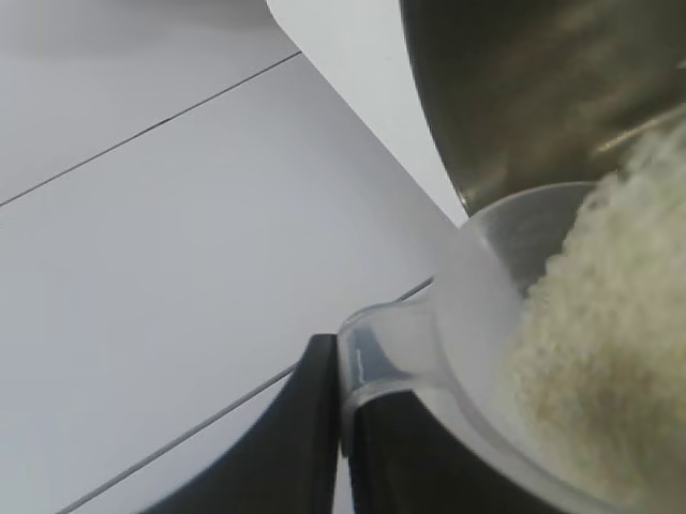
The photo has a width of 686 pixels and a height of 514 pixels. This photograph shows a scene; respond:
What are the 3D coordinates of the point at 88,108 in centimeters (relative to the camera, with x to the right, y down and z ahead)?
(-29.3, -15.1, 62.6)

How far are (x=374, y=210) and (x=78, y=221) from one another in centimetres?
30.5

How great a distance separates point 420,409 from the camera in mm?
88

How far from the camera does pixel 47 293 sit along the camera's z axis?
1.796 ft

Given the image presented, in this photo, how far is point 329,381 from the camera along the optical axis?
0.319 feet

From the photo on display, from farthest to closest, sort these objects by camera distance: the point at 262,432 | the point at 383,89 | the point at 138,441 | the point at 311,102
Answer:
the point at 311,102
the point at 138,441
the point at 383,89
the point at 262,432

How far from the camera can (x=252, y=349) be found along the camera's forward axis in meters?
0.518

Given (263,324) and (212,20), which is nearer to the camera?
(263,324)

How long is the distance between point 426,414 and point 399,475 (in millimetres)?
19

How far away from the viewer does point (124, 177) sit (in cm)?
59.2

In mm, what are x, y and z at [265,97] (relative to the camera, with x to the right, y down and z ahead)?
(-95, -163, 625)

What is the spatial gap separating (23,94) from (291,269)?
1.239 ft

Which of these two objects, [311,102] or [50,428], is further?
[311,102]

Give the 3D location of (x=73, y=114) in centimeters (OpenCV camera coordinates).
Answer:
(-30.9, -14.4, 62.4)

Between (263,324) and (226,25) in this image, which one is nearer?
(263,324)

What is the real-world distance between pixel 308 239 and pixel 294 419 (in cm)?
47.7

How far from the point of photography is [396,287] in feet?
1.744

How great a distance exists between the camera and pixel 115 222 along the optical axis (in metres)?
0.573

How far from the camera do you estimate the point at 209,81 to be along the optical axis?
63.6 centimetres

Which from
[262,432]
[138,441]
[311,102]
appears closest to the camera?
[262,432]

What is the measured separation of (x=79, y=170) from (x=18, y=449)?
11.01 inches

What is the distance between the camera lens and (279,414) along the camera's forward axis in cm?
8.6

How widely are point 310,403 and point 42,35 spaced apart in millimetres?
729
